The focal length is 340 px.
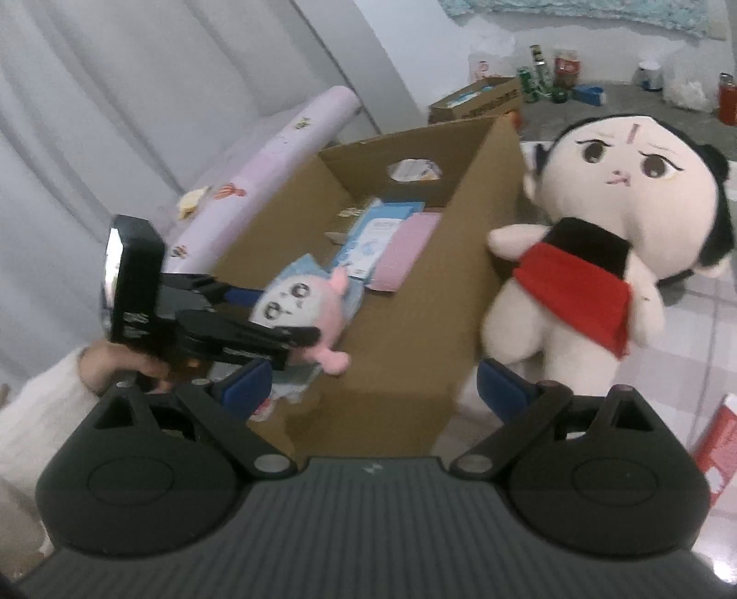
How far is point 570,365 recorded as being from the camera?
0.182 m

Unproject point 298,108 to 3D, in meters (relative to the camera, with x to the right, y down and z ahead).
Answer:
(-0.310, -0.704, 1.231)

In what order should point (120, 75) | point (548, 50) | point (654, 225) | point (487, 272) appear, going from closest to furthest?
1. point (654, 225)
2. point (487, 272)
3. point (120, 75)
4. point (548, 50)

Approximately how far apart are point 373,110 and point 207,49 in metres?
0.806

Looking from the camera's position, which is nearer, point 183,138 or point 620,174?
point 620,174

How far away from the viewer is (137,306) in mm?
189

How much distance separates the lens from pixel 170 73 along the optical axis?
98.3 centimetres

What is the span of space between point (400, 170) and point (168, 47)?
50.70 inches

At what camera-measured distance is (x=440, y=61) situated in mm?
1284

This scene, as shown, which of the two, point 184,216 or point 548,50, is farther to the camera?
point 548,50

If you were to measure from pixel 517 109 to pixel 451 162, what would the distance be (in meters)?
1.063

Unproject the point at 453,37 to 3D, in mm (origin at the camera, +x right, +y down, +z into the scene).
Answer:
(380, -1188, 1309)

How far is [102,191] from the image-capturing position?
0.932 metres

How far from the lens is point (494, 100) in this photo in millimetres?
1076

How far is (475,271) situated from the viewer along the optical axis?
24.8 centimetres

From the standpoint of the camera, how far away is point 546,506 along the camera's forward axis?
42 millimetres

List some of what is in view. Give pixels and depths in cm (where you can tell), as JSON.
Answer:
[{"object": "small carton", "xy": [479, 99], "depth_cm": 107.0}, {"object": "red-and-white tube", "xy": [719, 443]}, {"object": "rolled pink mat", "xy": [258, 180], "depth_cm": 83.1}, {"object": "box", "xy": [406, 350], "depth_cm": 21.1}]

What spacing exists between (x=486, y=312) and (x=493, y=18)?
1624 millimetres
